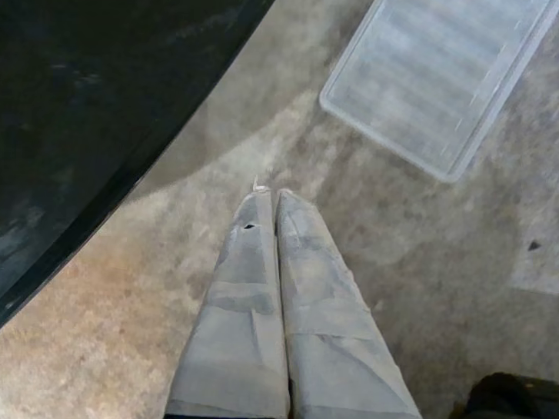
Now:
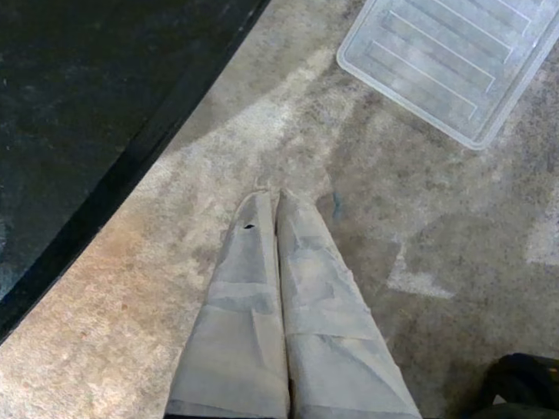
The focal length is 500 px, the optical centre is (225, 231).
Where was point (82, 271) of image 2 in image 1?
[82, 296]
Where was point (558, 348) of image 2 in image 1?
[536, 369]
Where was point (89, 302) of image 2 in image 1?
[88, 327]
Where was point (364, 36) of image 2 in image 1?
[343, 81]
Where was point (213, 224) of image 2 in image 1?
[207, 252]
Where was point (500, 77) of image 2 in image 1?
[467, 117]
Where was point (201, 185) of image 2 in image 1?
[196, 215]
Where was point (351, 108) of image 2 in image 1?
[333, 144]
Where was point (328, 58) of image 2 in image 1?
[312, 100]
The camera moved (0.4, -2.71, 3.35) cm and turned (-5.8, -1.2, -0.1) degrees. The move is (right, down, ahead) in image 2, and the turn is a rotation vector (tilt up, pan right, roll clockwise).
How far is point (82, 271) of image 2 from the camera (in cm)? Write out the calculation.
In image 1: (82, 296)
Lens distortion: small
Corrected for the turn = (82, 296) rotated by (5.8, 1.2, 0.1) degrees = (94, 245)
Disparity in y = 245 - 271 = -26 px
Pixels from centre = 245 - 231 = 14 px
Depth = (focal length × move down - pixels from centre × move ahead) / disparity = (500 × (-2.71) - 14 × 3.35) / (-26) = (-1355 - 46.9) / (-26) = -1401.9 / (-26) = 53.9 cm
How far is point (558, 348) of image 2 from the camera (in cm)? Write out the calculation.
In image 1: (536, 369)
Lens distortion: small
Corrected for the turn = (536, 369) rotated by (5.8, 1.2, 0.1) degrees = (543, 318)
Disparity in y = 318 - 348 = -30 px
Pixels from centre = 318 - 231 = 87 px
Depth = (focal length × move down - pixels from centre × move ahead) / disparity = (500 × (-2.71) - 87 × 3.35) / (-30) = (-1355 - 291.45) / (-30) = -1646.45 / (-30) = 54.9 cm
